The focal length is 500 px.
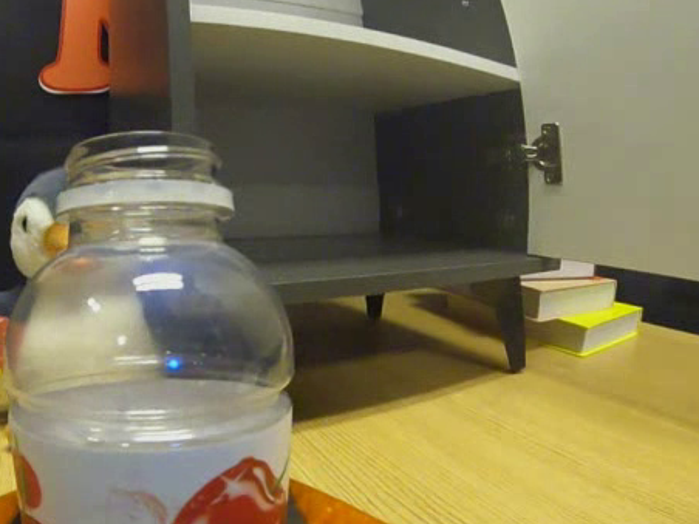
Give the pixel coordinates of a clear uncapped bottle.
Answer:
[150,475]

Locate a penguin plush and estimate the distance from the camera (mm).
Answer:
(31, 234), 274 mm

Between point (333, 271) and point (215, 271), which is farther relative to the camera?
point (333, 271)

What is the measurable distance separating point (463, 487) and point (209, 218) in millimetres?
297

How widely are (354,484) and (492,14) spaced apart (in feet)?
1.675

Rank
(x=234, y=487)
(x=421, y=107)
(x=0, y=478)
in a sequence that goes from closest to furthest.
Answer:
(x=234, y=487) → (x=0, y=478) → (x=421, y=107)

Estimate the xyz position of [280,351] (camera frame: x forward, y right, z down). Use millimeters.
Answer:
(101, -14, 21)

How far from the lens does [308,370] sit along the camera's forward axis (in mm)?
509

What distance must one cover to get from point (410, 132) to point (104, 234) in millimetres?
566

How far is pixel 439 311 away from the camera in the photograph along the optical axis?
30.14 inches

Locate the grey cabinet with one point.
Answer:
(342, 48)

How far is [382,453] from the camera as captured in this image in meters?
0.350

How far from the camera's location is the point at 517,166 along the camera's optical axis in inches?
18.59

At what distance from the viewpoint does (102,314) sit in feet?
0.263

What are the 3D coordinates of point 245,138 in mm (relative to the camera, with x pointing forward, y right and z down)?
(557, -116, -166)

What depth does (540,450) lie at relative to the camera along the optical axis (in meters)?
0.351

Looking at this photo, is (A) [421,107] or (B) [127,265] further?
(A) [421,107]

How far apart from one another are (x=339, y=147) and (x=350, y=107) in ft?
0.202

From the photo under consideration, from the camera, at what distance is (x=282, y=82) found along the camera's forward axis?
1.501 ft

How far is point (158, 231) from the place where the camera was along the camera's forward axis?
3.61 inches
